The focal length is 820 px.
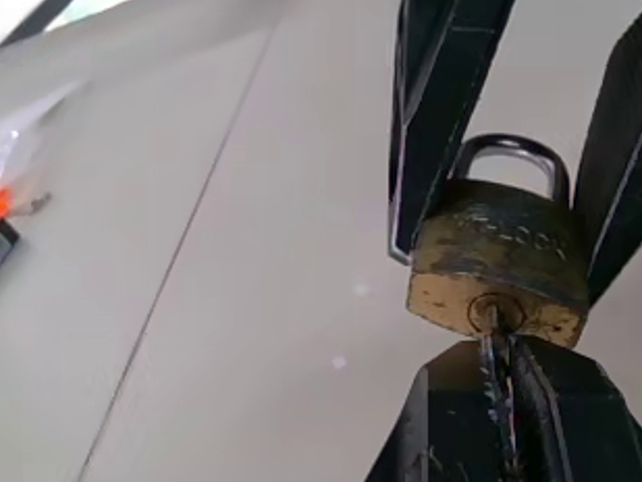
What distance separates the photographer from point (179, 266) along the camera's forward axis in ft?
1.208

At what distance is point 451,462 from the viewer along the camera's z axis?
6.7 centimetres

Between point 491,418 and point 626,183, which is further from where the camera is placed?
point 626,183

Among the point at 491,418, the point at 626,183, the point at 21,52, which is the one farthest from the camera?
the point at 21,52

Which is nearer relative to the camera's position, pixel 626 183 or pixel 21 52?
pixel 626 183

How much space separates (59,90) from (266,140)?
276 millimetres

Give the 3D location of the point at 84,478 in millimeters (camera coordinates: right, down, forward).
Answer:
(-79, 81, 282)

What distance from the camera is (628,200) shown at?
10.6 cm

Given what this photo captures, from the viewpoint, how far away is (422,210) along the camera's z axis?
0.369 ft

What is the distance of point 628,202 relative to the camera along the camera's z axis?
106 millimetres

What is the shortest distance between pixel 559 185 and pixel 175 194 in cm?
32.3

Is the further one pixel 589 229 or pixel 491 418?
pixel 589 229

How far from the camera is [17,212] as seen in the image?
1.617ft

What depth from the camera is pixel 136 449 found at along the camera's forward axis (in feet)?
0.926

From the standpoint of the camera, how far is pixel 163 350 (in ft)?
1.059

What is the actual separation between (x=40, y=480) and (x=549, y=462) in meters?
0.260

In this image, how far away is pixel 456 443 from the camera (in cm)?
6.9

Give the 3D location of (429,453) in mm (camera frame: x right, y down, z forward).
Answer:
(9, 18, 68)

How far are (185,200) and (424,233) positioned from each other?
315 mm

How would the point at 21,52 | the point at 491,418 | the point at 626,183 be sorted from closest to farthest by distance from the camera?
the point at 491,418
the point at 626,183
the point at 21,52

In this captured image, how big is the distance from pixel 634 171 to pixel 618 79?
0.028 meters

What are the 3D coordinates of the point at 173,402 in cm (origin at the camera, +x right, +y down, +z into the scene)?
(-5.1, 5.7, 29.5)
